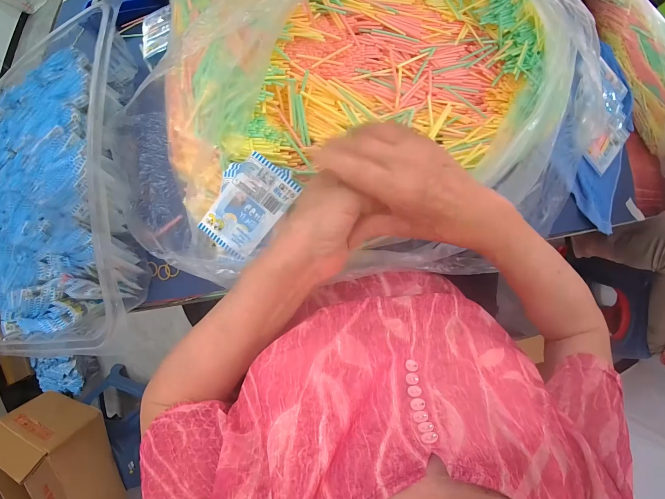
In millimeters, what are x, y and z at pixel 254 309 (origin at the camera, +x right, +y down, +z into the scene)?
(-64, 49, 249)

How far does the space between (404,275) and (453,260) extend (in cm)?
6.2

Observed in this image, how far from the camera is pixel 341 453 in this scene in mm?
170

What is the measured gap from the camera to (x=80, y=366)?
85.2cm

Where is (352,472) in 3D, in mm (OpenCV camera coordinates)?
(14, 136, 156)

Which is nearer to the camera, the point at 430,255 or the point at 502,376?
the point at 502,376

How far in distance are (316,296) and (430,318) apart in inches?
4.58

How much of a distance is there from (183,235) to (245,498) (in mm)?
294

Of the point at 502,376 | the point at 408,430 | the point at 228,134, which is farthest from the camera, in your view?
the point at 228,134

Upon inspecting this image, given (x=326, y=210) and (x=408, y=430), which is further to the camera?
(x=326, y=210)

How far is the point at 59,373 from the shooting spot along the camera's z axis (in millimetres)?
807

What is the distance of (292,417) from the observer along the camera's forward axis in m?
0.188

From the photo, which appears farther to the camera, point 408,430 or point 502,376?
point 502,376

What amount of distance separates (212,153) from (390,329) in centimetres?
25.8

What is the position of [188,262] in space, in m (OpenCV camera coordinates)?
(-0.153, 0.013, 0.307)

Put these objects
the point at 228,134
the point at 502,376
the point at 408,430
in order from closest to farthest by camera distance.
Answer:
the point at 408,430, the point at 502,376, the point at 228,134

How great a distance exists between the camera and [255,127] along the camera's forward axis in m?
0.321

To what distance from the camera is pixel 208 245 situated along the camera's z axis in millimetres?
352

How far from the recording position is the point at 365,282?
319 mm

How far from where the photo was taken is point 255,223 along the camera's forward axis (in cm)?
32.8

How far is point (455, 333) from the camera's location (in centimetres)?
27.0

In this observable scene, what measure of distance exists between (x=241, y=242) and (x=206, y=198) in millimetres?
71

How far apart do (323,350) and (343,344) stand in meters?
0.018
